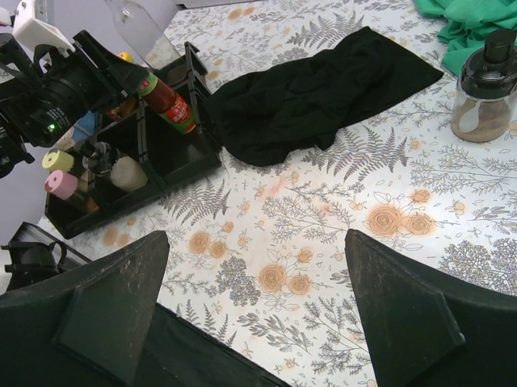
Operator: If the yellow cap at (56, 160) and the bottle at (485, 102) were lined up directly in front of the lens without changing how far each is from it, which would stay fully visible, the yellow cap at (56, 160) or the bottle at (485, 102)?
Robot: The bottle
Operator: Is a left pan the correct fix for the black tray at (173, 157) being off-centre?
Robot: Yes
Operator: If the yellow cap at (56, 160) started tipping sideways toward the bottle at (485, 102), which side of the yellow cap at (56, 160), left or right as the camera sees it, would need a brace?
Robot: Right
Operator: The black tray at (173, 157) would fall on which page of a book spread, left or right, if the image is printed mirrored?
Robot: Right
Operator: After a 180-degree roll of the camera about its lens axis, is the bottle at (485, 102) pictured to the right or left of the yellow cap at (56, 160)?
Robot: Left
